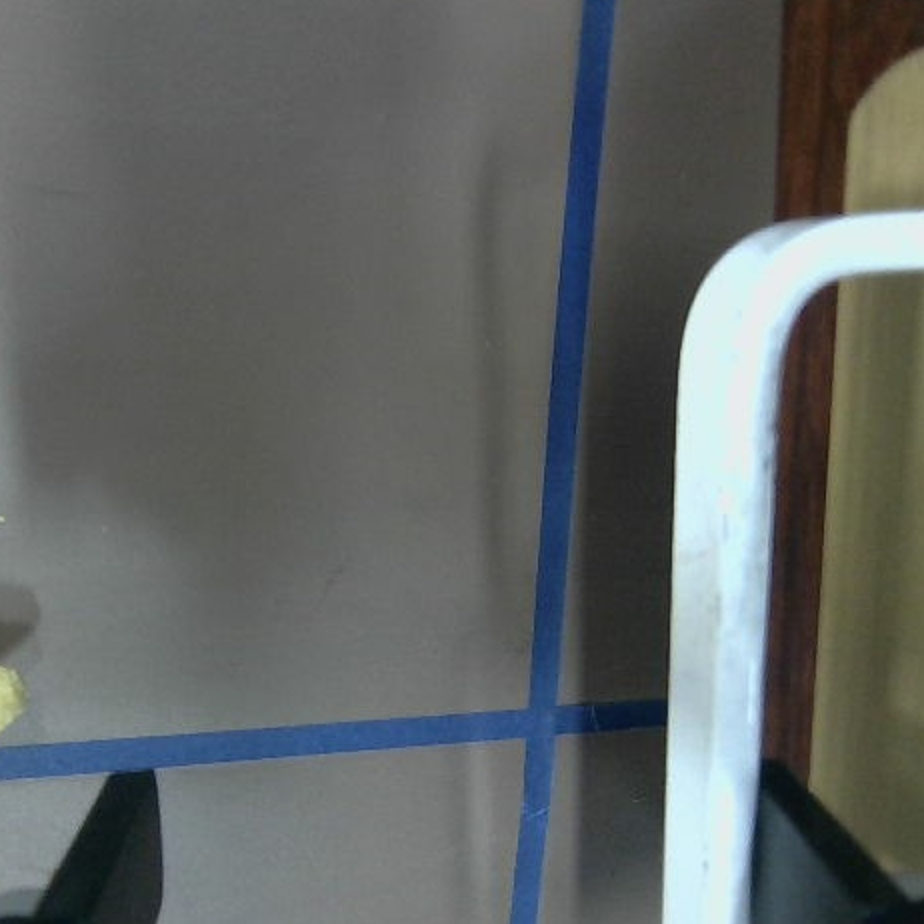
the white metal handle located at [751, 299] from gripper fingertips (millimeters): 96
